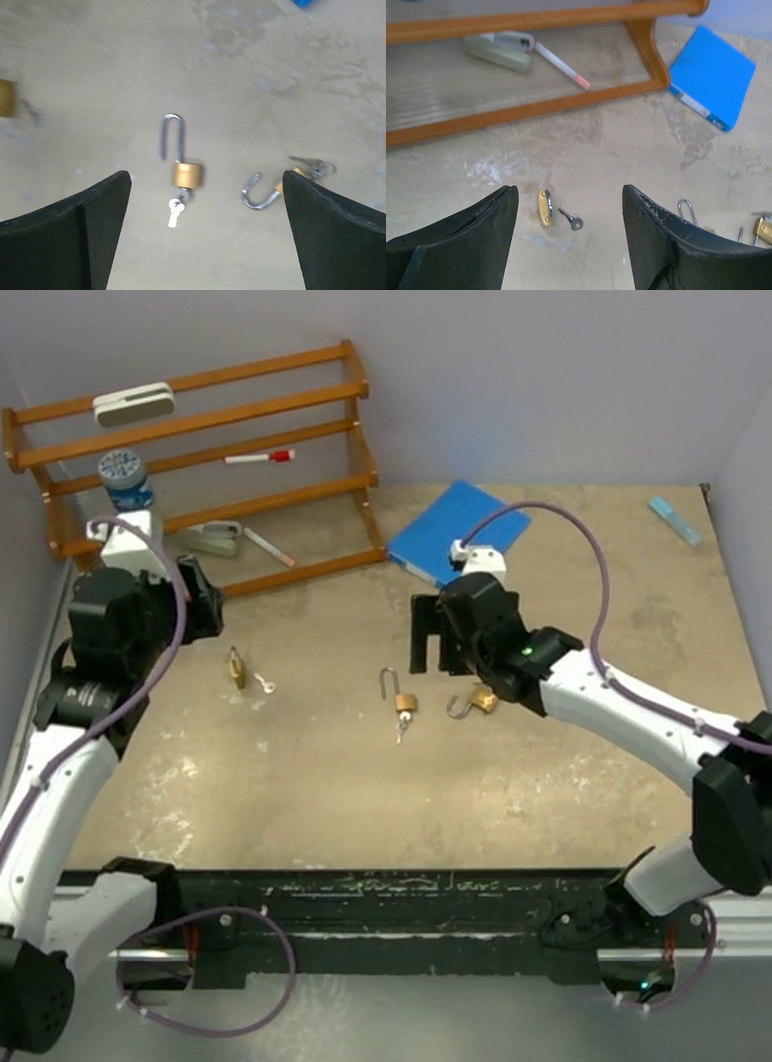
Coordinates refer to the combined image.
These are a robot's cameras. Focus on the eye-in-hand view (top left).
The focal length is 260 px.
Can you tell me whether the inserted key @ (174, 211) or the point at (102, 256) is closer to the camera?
The point at (102, 256).
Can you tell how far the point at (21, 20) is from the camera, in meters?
About 0.355 m.
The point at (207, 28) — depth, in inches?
About 11.5 in.
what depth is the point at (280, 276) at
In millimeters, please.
About 270 mm.
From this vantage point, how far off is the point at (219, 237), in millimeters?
About 287 mm.
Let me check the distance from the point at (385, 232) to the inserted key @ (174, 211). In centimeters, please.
About 25.4 cm.
